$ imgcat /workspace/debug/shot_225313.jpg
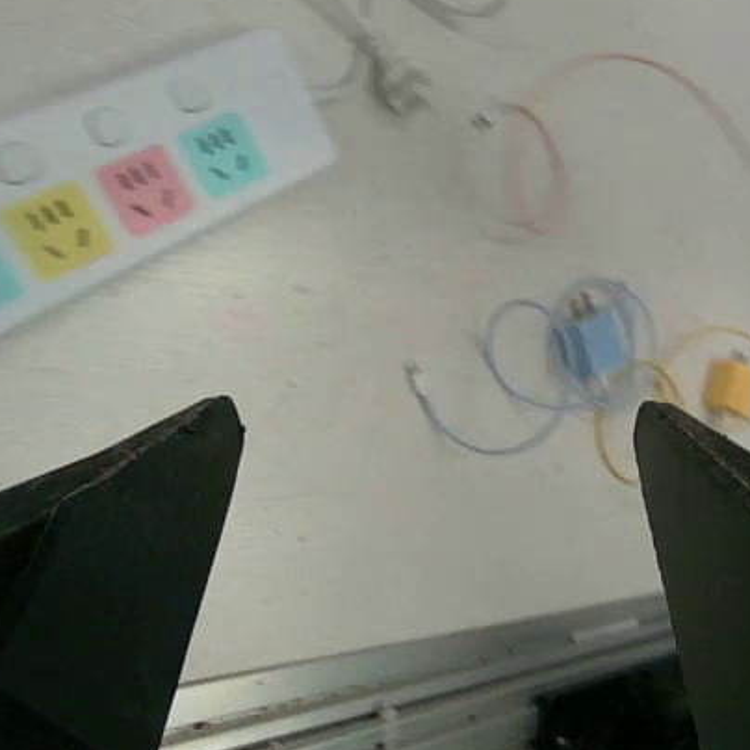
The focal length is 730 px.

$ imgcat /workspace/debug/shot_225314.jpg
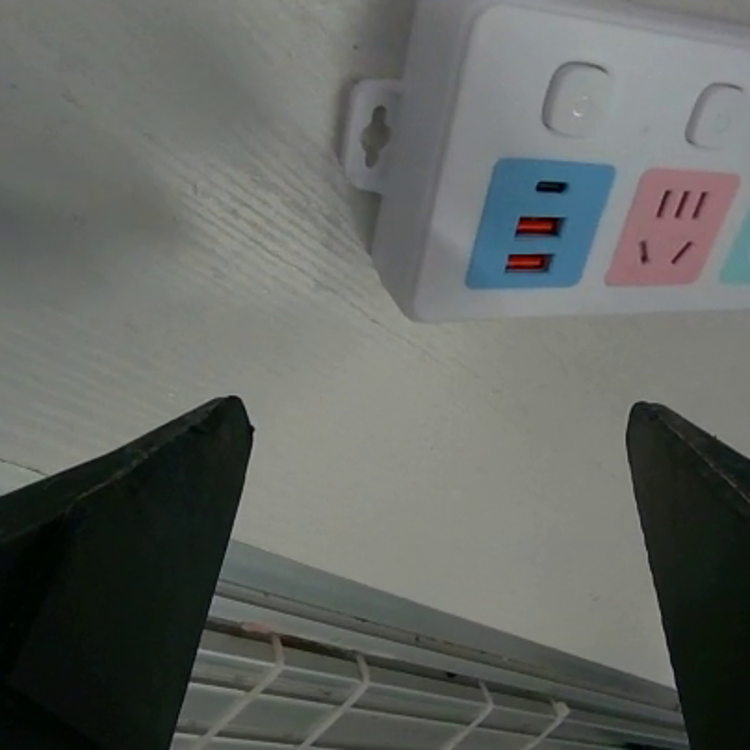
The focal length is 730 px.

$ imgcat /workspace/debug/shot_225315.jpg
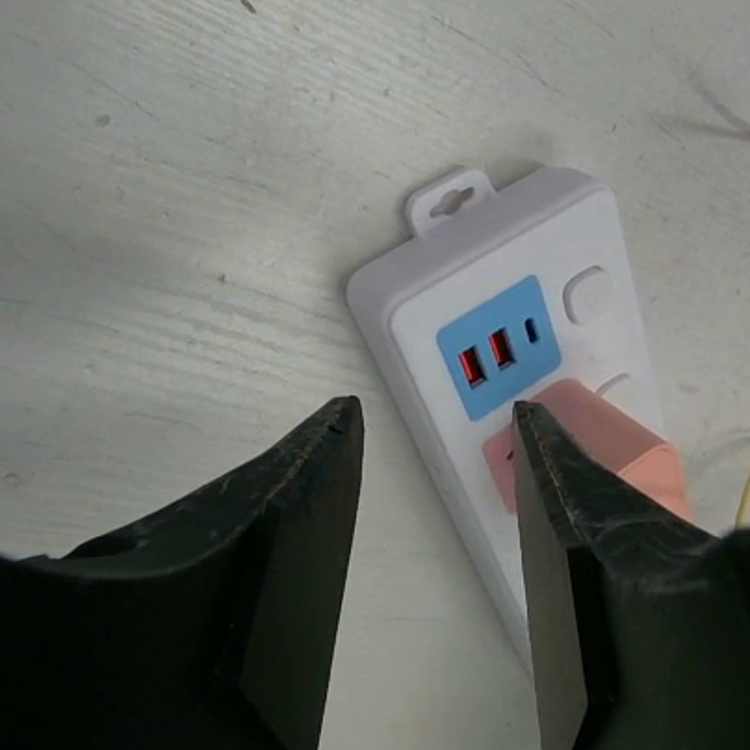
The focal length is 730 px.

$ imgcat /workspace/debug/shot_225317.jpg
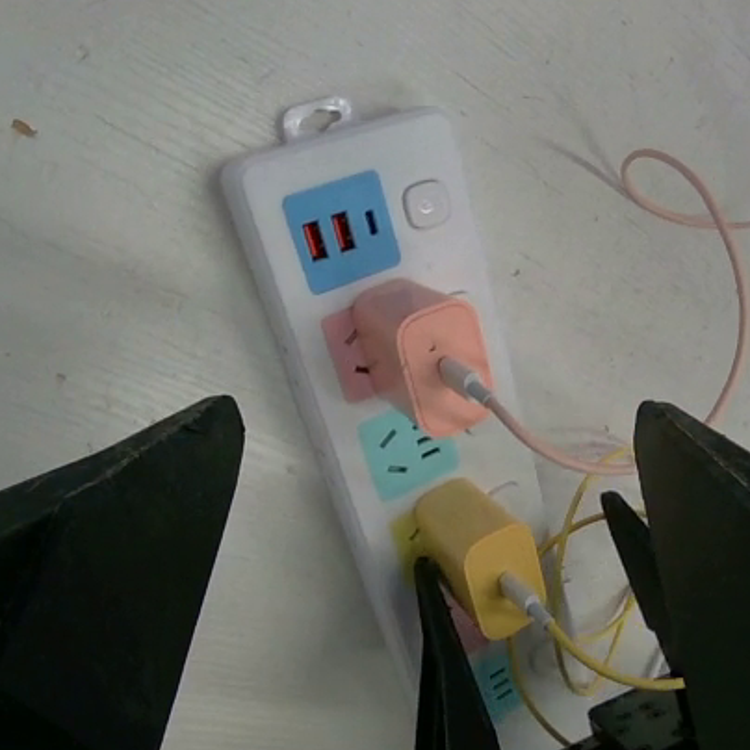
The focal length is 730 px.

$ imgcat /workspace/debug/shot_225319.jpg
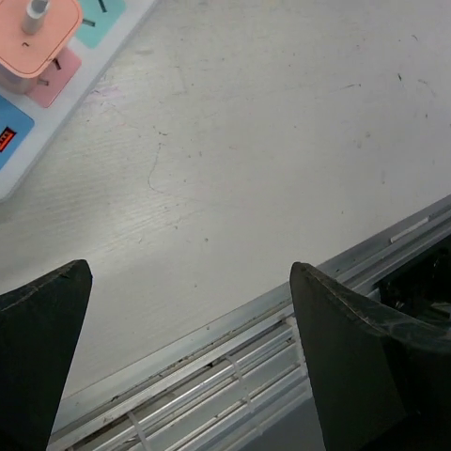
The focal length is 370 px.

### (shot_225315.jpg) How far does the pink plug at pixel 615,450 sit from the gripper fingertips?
~0.063 m

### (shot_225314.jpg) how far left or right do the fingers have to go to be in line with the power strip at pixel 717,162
0.071 m to the right

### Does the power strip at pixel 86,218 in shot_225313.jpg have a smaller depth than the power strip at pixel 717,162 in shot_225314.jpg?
no

